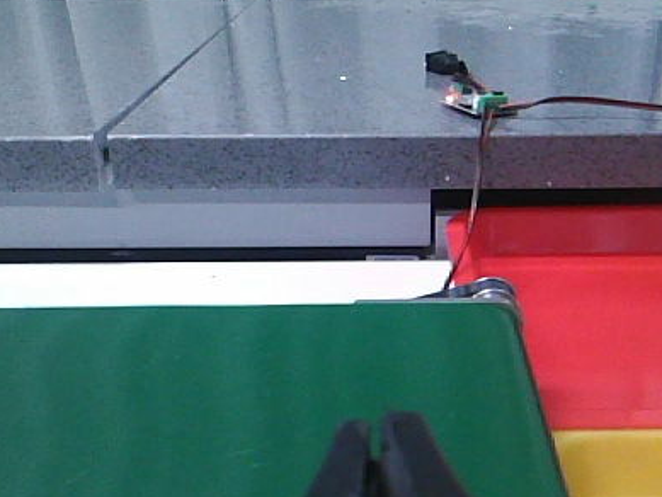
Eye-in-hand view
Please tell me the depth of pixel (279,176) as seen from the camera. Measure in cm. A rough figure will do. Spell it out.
Fifty-seven centimetres
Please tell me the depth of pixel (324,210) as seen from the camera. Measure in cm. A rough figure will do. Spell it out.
Sixty centimetres
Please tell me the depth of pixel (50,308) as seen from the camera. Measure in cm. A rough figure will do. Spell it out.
Forty-one centimetres
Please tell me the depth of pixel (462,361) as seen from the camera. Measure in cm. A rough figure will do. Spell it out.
Thirty-five centimetres
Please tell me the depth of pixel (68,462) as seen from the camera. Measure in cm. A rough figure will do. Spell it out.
Thirty centimetres
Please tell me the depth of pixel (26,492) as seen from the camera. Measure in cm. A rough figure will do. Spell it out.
Twenty-nine centimetres
